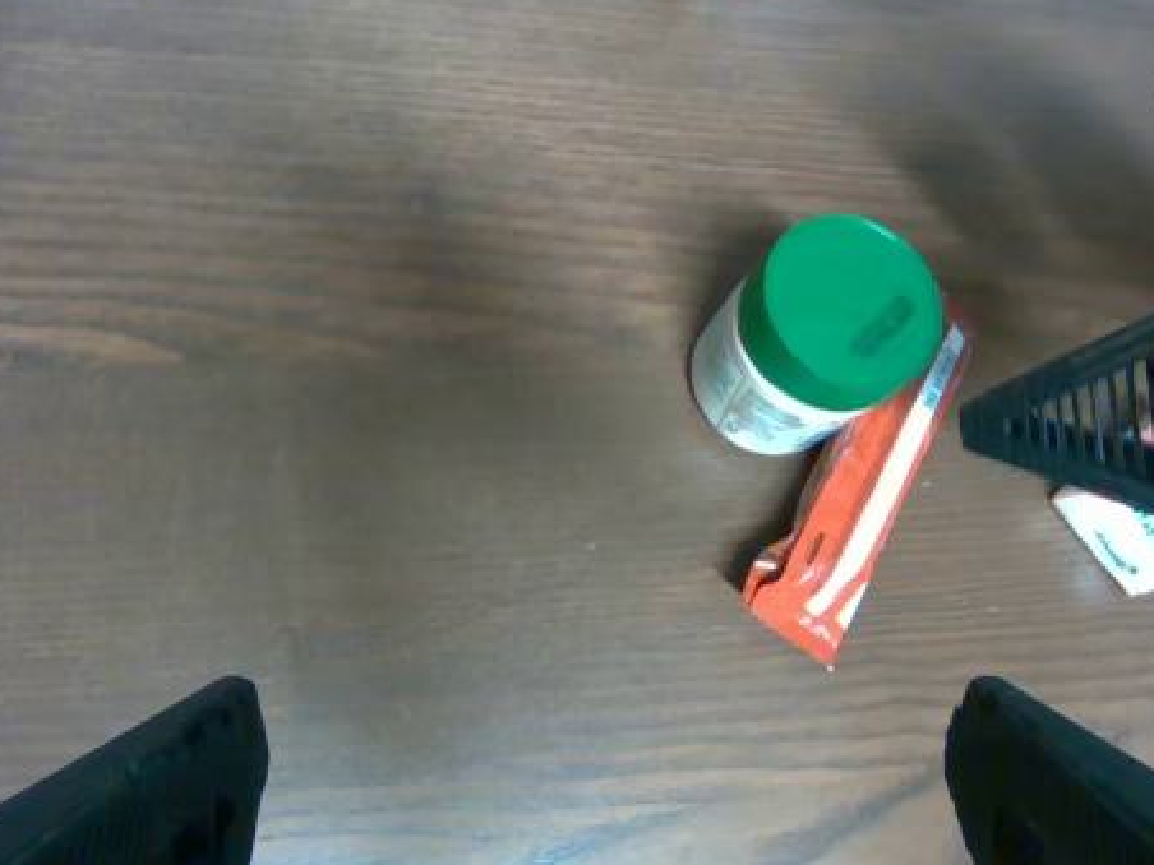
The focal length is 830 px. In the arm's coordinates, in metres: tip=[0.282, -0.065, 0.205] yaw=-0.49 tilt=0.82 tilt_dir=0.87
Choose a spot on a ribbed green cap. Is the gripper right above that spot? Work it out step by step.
Ribbed green cap: at (841, 317)
Where the gripper would land: (467, 720)
Error right in the picture ~ 0.110 m
Error up in the picture ~ 0.127 m
Picture right, in the arm's axes = (cos(yaw), sin(yaw)) = (cos(-0.49), sin(-0.49)) = (0.882, -0.471)
Picture up, in the arm's axes = (-sin(yaw), cos(yaw)) = (0.471, 0.882)
Move = error right * picture right + error up * picture up = 0.110 * (0.882, -0.471) + 0.127 * (0.471, 0.882) = (0.157, 0.060) m
New position = tip + move = (0.282, -0.065) + (0.157, 0.060) = (0.439, -0.005) m
Distance to move = sqrt(0.157**2 + 0.060**2) = 0.168 m
Lined up (within 0.02 m)? 0.168 >= 0.02, so no
